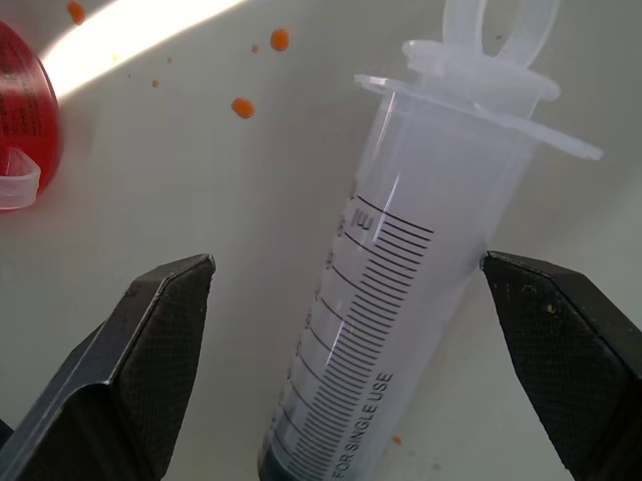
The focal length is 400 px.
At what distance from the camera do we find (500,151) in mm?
86

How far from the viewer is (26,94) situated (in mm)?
147

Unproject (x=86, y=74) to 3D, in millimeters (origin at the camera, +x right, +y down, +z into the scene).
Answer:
(-91, -66, 156)

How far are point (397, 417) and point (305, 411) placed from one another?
2.7 centimetres

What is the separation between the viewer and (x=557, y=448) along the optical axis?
7.1 centimetres

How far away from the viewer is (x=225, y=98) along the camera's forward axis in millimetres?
136

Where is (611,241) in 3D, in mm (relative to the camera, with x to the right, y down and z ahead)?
(78, 0, 103)

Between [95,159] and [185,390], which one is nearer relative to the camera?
[185,390]

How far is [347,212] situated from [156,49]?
10.3 cm

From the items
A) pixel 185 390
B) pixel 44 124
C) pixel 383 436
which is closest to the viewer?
pixel 185 390

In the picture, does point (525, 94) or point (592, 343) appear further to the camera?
point (525, 94)

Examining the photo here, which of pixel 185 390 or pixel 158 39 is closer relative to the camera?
pixel 185 390

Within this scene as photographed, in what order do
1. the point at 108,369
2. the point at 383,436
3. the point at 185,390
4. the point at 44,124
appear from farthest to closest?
the point at 44,124
the point at 383,436
the point at 185,390
the point at 108,369

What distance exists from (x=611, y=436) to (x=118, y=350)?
77mm

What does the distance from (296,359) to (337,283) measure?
2.8cm

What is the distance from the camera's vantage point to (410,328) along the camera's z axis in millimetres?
98

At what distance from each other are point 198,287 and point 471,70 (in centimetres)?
7.7

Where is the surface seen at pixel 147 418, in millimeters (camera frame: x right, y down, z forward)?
(-27, 29, 64)

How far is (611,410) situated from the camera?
6.0 centimetres

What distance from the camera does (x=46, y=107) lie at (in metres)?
0.151

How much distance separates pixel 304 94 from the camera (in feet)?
0.407

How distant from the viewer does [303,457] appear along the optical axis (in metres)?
0.116

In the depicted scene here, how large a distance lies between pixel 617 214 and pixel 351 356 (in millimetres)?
77
